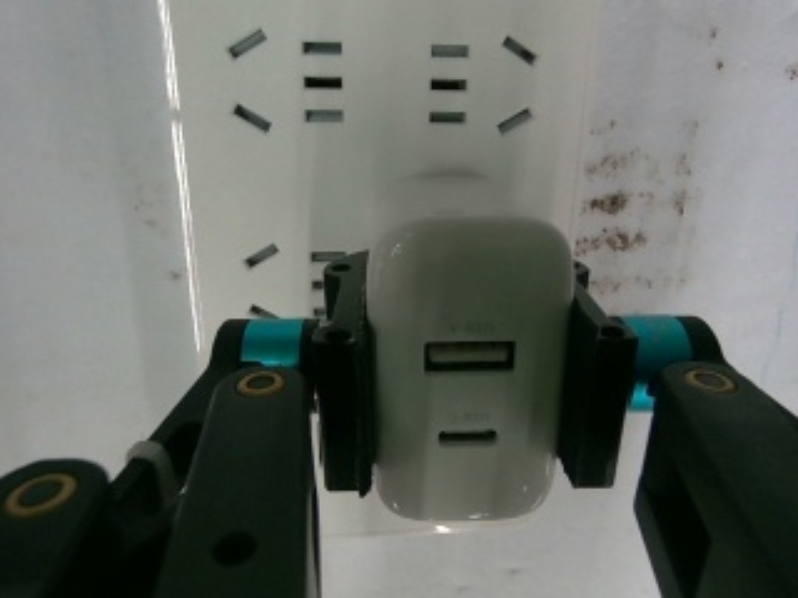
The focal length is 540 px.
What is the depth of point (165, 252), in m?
0.144
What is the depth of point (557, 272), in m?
0.085
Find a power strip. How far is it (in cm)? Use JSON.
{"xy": [382, 138], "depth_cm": 11.3}
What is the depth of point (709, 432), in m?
0.064
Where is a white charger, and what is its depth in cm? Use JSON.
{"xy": [467, 374], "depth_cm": 8.8}
